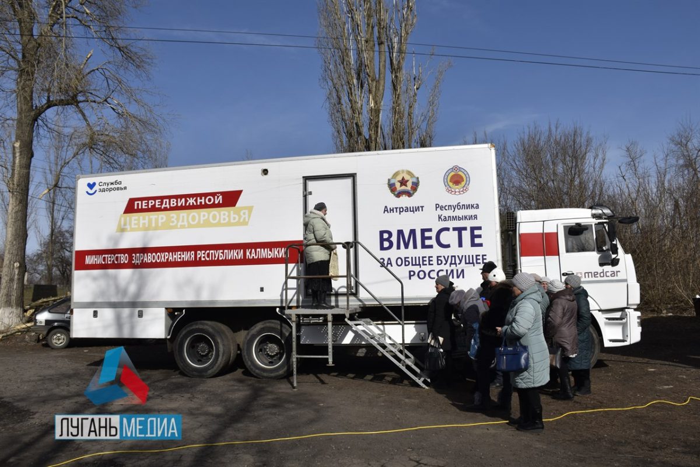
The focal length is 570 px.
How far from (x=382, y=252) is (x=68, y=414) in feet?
16.3

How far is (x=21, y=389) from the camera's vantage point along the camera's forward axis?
368 inches

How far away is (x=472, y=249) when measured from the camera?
884 centimetres

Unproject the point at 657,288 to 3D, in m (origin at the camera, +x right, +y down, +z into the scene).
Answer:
(10.69, 1.90, 19.64)

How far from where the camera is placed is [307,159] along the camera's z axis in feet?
31.4

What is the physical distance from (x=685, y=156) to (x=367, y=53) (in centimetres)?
1325

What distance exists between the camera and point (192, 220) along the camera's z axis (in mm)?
9938

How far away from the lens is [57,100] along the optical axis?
59.2 ft

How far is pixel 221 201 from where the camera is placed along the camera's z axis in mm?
9852

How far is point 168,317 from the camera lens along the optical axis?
32.6 feet

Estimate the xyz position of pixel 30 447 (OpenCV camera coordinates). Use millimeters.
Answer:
(-3404, 2274, 6012)

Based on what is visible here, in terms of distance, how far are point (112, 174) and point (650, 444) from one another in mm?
9414

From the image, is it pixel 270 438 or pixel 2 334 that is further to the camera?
pixel 2 334

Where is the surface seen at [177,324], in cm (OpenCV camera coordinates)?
(-307, 163, 1006)

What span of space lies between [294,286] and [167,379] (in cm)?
289

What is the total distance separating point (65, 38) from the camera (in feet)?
57.3

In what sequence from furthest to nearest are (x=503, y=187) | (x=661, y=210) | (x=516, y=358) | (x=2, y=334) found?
(x=503, y=187), (x=661, y=210), (x=2, y=334), (x=516, y=358)

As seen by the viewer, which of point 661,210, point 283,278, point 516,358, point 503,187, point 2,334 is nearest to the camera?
point 516,358

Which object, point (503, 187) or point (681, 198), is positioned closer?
point (681, 198)

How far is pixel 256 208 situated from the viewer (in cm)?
969

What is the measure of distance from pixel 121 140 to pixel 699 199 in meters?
20.0

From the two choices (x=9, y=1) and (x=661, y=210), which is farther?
(x=661, y=210)

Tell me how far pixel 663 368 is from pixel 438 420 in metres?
5.62
